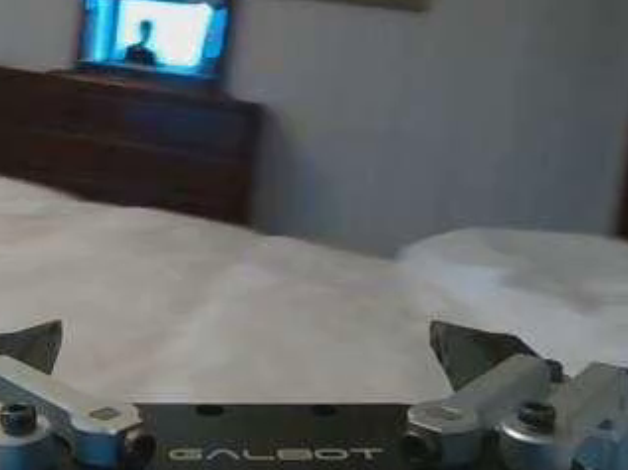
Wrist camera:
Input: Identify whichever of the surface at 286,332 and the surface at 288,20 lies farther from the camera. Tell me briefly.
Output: The surface at 288,20 is the more distant one.
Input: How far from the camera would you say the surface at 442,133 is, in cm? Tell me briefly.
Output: Its depth is about 351.3 centimeters.
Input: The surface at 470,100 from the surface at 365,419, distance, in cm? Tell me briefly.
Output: Estimated: 347.6 centimeters.
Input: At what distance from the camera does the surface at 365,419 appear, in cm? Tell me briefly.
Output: Maybe 14.0 centimeters.
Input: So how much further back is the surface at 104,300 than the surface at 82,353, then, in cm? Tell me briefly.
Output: I'd say 17.8 centimeters.
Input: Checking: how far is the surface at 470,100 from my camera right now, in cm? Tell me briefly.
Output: Estimated at 349.2 centimeters.
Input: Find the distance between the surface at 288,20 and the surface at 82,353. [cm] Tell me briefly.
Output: It's about 294.2 centimeters.
